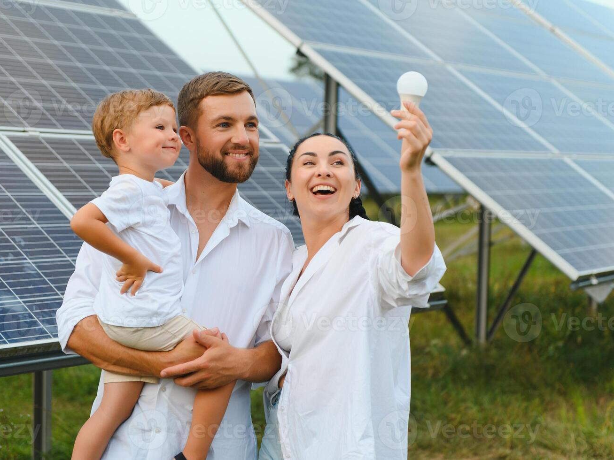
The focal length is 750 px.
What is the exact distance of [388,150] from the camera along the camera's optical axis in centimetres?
1160

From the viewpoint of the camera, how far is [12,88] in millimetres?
5033

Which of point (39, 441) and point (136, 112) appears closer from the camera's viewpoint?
point (136, 112)

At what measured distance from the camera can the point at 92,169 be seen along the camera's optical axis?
4.64 metres

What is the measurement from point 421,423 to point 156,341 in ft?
15.4

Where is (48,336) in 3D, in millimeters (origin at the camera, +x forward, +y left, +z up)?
(3350, 1157, -478)

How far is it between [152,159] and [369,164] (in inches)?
309

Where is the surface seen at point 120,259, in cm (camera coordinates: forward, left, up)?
(282, 70, -11)

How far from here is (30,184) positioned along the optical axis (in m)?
4.24

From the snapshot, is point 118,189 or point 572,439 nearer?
point 118,189

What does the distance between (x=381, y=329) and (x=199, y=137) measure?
3.67ft

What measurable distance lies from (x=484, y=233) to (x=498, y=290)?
3.65 m

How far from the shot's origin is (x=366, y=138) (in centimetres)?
1149

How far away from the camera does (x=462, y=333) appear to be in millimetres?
8619

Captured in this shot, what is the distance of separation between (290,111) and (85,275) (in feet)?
26.2

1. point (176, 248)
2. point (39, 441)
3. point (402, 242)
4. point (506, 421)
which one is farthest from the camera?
point (506, 421)

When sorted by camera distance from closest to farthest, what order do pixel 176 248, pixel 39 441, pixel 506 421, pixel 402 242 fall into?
pixel 402 242
pixel 176 248
pixel 39 441
pixel 506 421

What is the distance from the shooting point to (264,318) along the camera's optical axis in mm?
3295

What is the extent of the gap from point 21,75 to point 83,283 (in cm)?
269

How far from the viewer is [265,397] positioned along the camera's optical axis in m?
3.44

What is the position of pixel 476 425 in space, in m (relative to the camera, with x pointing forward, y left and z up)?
(6.98, -1.57, -1.83)

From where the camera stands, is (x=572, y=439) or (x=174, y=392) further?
(x=572, y=439)

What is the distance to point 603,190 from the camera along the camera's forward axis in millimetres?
7601
